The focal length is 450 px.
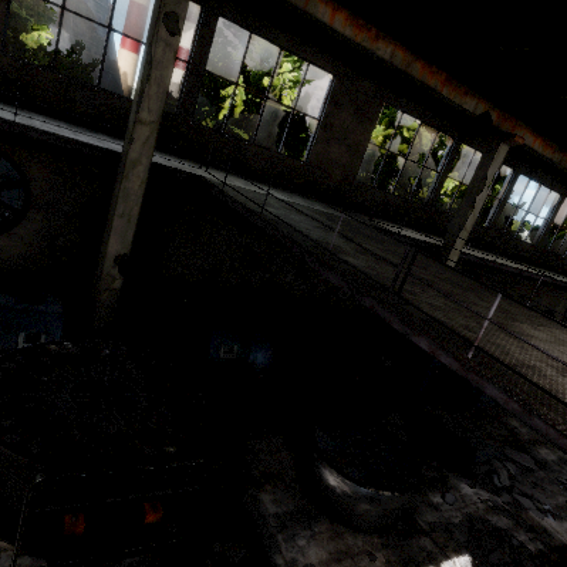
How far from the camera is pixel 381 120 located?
25.5m

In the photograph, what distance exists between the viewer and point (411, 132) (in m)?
25.9

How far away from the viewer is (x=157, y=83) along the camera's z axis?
868 cm

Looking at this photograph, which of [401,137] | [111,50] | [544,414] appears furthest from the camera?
[111,50]

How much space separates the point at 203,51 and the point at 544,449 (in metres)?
14.0

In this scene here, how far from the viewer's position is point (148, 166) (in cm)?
919

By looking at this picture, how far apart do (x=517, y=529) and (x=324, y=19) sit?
36.1 feet

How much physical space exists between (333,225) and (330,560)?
638 centimetres

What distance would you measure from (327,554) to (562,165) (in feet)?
48.2

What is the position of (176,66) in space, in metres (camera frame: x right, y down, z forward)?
(-17.95, -37.20, 81.35)

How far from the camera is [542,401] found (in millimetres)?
3626

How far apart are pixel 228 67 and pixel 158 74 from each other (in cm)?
1129

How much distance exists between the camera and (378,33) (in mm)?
10244

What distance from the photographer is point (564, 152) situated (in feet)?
49.0

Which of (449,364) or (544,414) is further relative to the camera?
(449,364)

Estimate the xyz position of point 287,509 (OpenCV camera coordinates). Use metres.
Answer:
(0.09, 3.67, 7.20)

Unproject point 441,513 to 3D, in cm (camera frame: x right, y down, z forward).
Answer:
(301, 437, 826)

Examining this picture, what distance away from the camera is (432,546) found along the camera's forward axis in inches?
291

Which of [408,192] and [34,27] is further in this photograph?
[408,192]

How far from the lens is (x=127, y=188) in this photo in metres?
9.17

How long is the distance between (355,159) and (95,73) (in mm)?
65652

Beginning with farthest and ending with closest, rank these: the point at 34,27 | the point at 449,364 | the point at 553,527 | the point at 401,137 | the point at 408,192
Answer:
the point at 401,137 → the point at 408,192 → the point at 34,27 → the point at 553,527 → the point at 449,364
